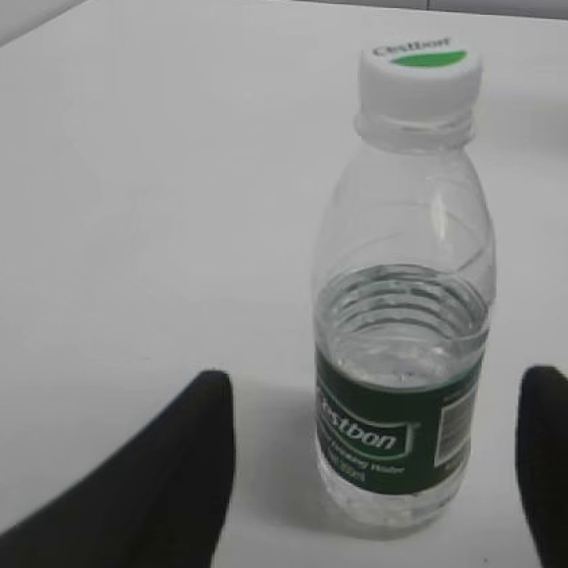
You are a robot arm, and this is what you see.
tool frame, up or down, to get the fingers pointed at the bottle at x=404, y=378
down
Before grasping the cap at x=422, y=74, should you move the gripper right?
Yes
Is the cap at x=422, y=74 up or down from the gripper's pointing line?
up
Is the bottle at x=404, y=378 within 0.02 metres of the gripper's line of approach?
No
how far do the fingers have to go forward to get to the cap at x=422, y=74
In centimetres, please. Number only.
6.2
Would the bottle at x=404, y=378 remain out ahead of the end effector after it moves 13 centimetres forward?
No
